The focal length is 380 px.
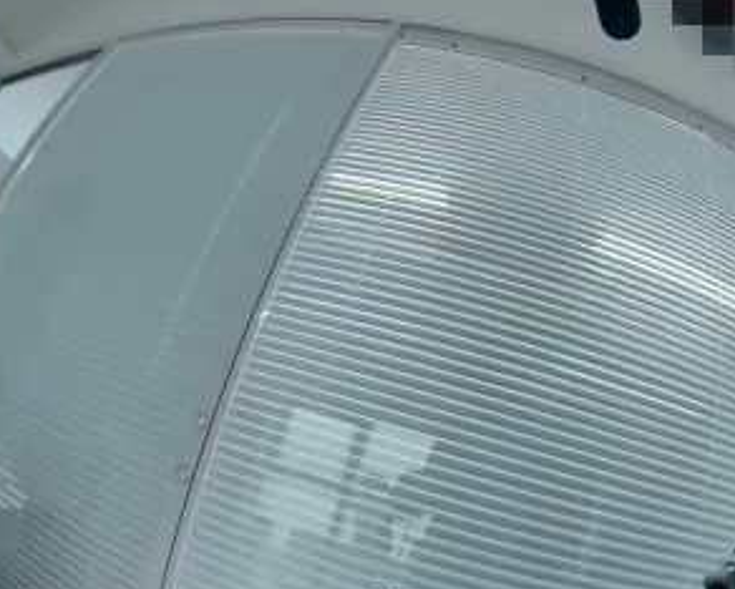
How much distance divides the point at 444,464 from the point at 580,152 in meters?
0.803

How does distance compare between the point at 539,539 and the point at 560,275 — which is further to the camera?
the point at 560,275

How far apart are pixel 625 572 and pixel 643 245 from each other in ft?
2.183

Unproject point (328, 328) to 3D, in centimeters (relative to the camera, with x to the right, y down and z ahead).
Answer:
(-7.2, 6.1, 70.0)

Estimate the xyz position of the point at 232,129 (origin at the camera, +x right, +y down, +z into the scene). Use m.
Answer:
(-0.343, -0.440, 0.990)

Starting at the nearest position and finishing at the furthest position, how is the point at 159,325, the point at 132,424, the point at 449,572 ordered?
the point at 449,572 → the point at 132,424 → the point at 159,325

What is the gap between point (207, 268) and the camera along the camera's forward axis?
0.790m

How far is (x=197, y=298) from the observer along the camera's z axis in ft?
2.486

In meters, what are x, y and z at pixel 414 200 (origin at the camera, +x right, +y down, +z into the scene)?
(0.096, -0.200, 0.823)

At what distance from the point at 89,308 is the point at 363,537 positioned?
0.782 metres

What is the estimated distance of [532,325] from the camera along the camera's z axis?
0.669m

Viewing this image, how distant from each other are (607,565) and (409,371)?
1.604 feet

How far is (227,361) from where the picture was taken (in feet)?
2.248

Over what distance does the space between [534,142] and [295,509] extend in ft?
3.137

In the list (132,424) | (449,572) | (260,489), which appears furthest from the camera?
(132,424)

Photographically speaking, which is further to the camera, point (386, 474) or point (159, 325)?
point (159, 325)

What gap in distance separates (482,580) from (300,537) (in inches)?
12.25

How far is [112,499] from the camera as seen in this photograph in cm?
57.7

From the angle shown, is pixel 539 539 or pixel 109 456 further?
pixel 109 456

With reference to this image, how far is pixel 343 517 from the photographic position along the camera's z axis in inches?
21.17

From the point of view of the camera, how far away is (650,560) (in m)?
0.445

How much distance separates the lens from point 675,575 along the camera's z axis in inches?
16.66

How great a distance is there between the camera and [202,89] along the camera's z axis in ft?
3.618
